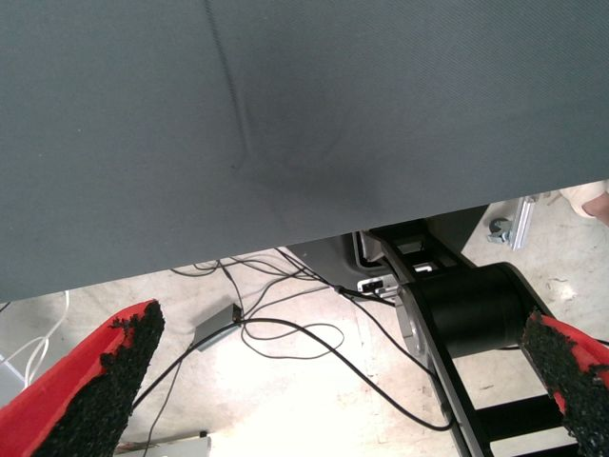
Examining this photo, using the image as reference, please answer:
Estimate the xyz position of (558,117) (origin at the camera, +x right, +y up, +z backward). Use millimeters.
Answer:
(158, 74, -234)

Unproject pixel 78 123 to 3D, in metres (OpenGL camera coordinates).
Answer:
(-0.128, 0.061, -0.203)

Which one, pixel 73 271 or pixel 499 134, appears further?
pixel 73 271

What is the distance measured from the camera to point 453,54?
207mm

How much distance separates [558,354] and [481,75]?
0.183 m

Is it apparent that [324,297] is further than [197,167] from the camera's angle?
Yes

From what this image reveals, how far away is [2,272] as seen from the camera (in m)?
0.251

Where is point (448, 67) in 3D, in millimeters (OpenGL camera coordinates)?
(78, 95, -210)

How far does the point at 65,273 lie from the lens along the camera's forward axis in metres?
0.257

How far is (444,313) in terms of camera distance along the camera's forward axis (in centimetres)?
53.1

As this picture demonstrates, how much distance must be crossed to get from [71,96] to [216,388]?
191.1cm

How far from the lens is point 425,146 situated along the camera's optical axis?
0.769 feet

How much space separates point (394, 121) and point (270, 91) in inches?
2.97

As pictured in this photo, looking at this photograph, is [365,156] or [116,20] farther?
[365,156]

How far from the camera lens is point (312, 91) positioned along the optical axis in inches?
8.21

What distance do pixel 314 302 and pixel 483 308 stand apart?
1.101 metres

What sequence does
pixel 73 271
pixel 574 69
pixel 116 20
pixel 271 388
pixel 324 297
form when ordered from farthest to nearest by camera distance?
pixel 271 388 > pixel 324 297 > pixel 73 271 > pixel 574 69 > pixel 116 20

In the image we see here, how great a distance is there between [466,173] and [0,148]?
28.2cm

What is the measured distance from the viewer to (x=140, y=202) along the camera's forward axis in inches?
9.18

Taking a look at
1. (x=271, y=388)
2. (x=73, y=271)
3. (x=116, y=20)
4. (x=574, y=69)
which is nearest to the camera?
(x=116, y=20)

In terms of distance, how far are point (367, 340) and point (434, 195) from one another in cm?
159.1

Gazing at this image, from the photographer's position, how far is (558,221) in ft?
4.493

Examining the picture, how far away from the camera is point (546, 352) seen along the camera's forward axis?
0.088 meters
